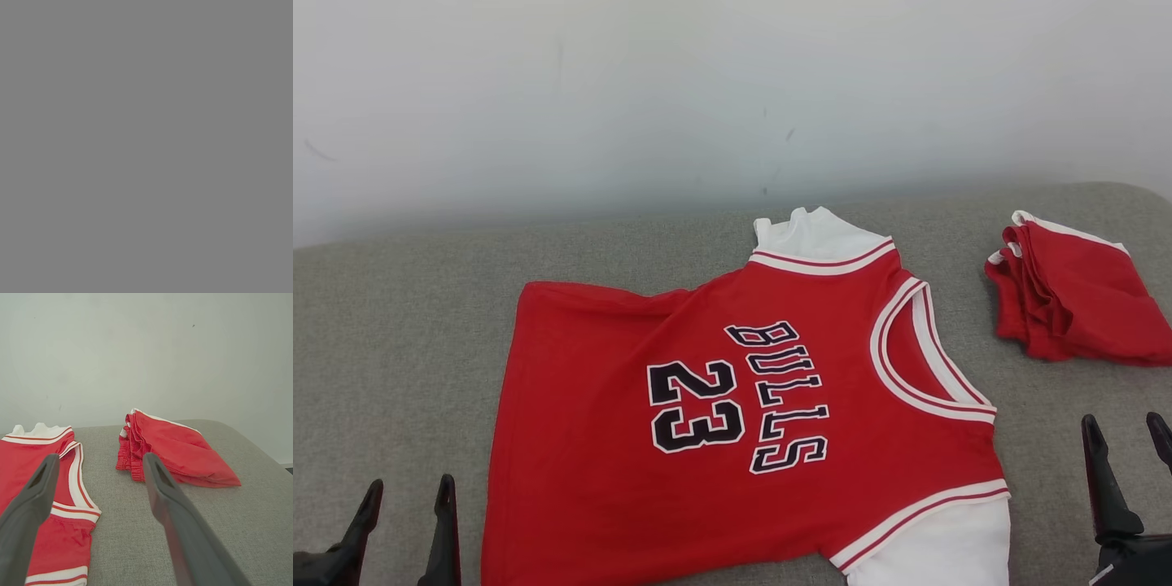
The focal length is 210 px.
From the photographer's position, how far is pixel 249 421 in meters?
0.740

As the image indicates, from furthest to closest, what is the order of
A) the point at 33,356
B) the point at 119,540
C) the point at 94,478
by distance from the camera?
the point at 33,356, the point at 94,478, the point at 119,540

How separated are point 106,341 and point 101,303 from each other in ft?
0.284

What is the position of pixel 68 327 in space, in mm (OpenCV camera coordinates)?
(-191, -278, 495)

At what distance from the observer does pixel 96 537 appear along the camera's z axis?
0.775 feet

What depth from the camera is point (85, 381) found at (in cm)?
56.5

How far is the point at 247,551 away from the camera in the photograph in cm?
25.5

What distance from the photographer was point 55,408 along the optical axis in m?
0.581

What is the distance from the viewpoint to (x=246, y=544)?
26.1cm

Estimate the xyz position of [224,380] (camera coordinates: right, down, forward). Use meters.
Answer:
(0.220, -0.170, 0.652)

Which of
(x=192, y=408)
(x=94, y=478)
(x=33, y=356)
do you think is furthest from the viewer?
(x=192, y=408)

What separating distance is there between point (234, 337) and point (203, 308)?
116 millimetres

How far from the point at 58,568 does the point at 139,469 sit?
0.508 ft

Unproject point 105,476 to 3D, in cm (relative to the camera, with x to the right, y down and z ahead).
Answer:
(-6.2, 5.7, 31.6)

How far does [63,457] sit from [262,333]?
1.998ft

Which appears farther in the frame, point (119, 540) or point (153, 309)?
point (153, 309)

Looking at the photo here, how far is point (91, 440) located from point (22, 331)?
0.340 metres

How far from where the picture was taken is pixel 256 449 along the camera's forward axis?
46.0 centimetres

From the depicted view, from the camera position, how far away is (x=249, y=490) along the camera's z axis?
1.111 feet

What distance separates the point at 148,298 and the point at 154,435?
14.58 inches

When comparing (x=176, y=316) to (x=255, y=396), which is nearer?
(x=176, y=316)

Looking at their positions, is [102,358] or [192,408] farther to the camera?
[192,408]

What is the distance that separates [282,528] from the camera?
28.9cm
